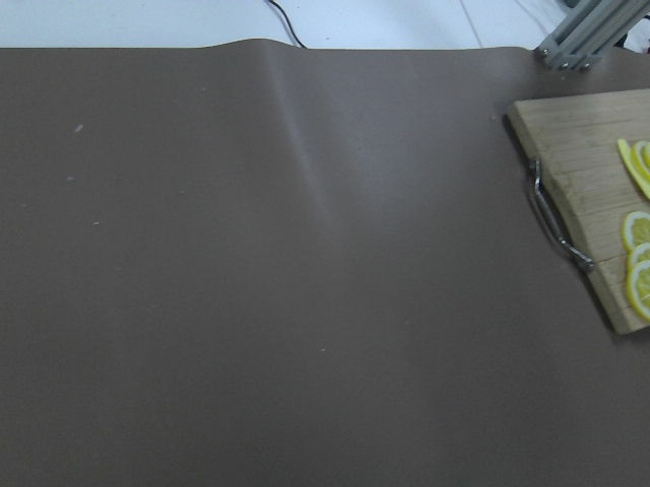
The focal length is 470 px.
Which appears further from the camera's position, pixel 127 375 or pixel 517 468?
pixel 517 468

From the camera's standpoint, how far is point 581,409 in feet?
1.24

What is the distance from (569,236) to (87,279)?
1.324 feet

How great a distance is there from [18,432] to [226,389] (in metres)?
0.12

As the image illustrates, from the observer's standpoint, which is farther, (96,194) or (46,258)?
(96,194)

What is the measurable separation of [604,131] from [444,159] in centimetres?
19.1

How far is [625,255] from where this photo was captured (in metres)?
0.43

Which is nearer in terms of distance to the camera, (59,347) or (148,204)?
(59,347)

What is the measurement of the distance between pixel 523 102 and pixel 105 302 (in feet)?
1.36

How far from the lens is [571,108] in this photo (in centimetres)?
48.4

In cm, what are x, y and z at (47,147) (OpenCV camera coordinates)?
(-19.6, -7.0, 33.3)

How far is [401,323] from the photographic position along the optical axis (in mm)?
360

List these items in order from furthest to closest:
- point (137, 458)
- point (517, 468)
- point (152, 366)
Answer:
point (517, 468) → point (152, 366) → point (137, 458)

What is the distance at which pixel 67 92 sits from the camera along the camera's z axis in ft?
1.16

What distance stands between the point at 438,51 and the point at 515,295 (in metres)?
0.26

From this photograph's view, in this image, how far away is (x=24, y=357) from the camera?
11.14 inches

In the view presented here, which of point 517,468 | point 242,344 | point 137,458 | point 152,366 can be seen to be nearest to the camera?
point 137,458

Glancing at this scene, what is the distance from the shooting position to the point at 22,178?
320 mm

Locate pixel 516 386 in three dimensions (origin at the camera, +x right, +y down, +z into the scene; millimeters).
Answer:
(149, 109, 369)

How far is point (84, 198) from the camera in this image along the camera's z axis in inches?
12.88

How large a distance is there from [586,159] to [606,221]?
66mm

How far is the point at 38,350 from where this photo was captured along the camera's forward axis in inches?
11.27

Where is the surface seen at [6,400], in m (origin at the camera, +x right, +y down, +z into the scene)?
(-0.185, 0.089, 0.272)
